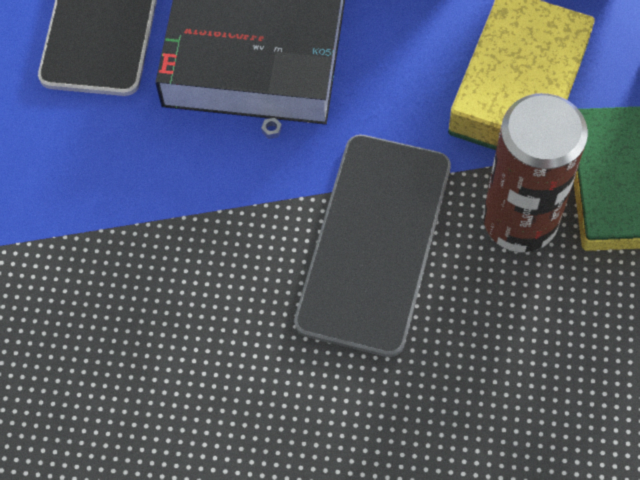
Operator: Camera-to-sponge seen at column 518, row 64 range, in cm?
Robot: 96.8
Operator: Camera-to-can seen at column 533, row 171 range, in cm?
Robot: 83.2
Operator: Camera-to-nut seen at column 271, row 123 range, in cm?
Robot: 98.8
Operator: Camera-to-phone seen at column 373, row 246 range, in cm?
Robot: 94.0
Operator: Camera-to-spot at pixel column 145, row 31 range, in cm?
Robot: 101.7
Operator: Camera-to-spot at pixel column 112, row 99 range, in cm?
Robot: 100.3
